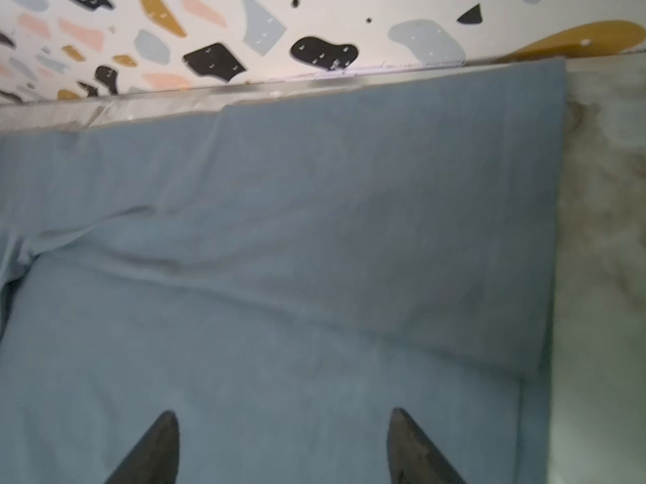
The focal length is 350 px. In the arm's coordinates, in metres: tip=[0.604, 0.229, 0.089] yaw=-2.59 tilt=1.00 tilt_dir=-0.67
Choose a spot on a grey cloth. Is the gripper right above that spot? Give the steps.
Grey cloth: pixel (285, 268)
Where the gripper would land: (359, 417)
Gap right in the picture ≈ -0.033 m
Gap up in the picture ≈ 0.070 m
Picture right, in the arm's axes = (cos(yaw), sin(yaw)) = (cos(-2.59), sin(-2.59)) = (-0.852, -0.524)
Picture up, in the arm's axes = (-sin(yaw), cos(yaw)) = (0.524, -0.852)
Move = gap right * picture right + gap up * picture up = -0.033 * (-0.852, -0.524) + 0.070 * (0.524, -0.852) = (0.065, -0.042) m
New position = tip + move = (0.604, 0.229) + (0.065, -0.042) = (0.669, 0.187) m
Length of the move = sqrt(0.065^2 + (-0.042)^2) = 0.077 m
Lined up (within 0.02 m)? 0.077 >= 0.02, so no
